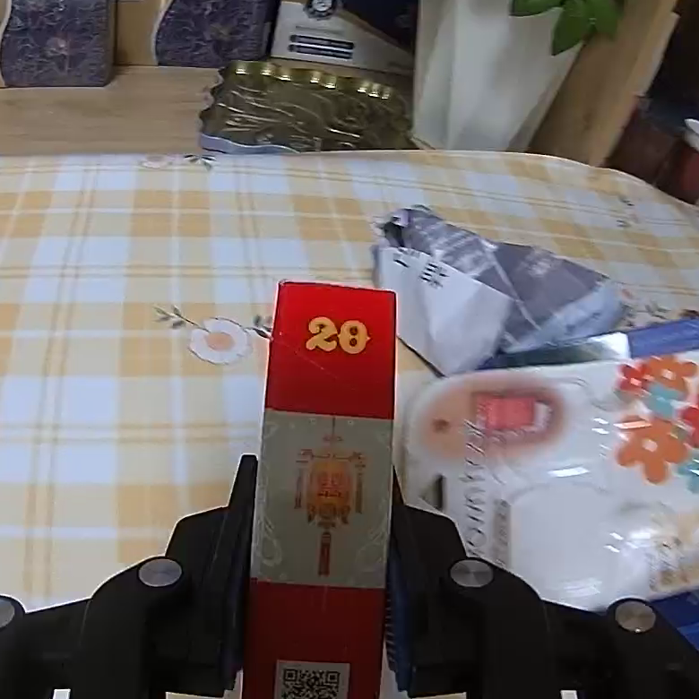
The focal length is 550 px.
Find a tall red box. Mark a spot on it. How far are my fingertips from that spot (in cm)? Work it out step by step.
Where the fingertips would meet: at (310, 471), depth ≈ 13.1 cm
Tall red box: at (325, 521), depth ≈ 8.8 cm
Ahead = object depth − fingertip depth = 8.8 − 13.1 = -4.3 cm
Right of the fingertips ≈ 0.3 cm
Down from the fingertips ≈ -0.3 cm
Distance = √(ahead² + right² + down²) = √((-4.3)² + 0.3² + (-0.3)²) = 4.3 cm
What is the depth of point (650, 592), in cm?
15.1
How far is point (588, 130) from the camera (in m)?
0.480
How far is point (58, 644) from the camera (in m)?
0.064
